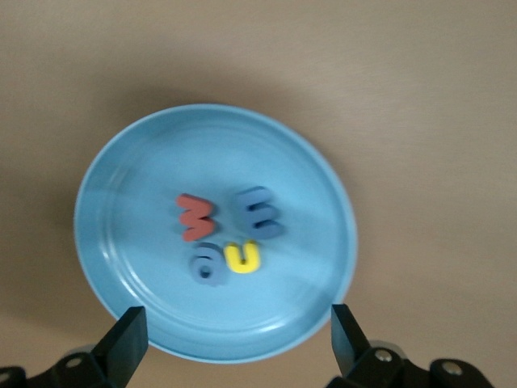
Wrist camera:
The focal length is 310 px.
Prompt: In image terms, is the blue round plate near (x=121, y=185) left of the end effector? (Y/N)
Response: Y.

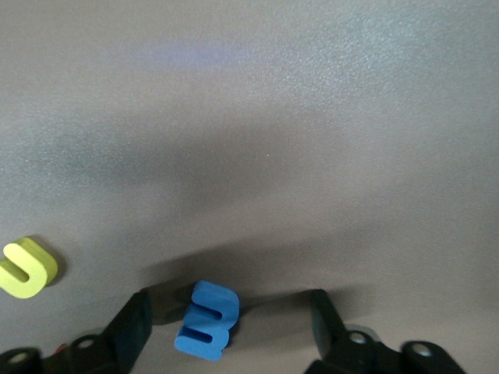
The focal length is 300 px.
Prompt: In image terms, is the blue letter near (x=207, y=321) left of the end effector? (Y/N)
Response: Y.

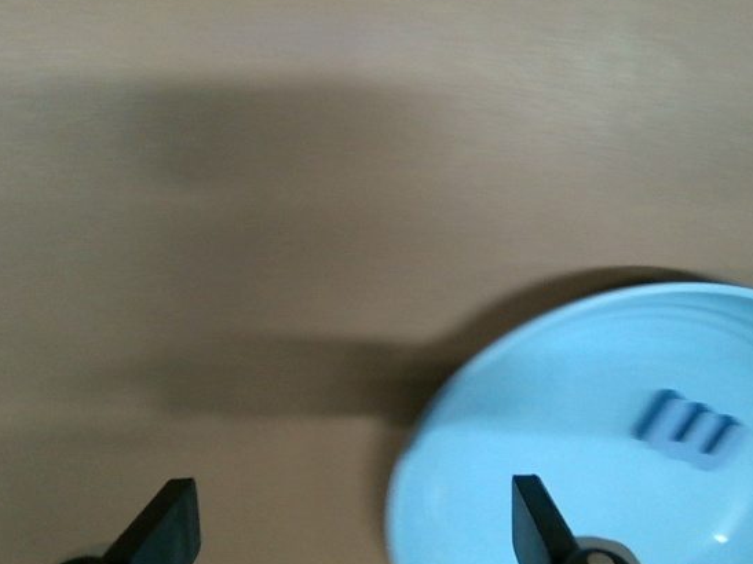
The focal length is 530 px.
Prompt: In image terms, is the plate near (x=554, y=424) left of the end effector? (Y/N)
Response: N.

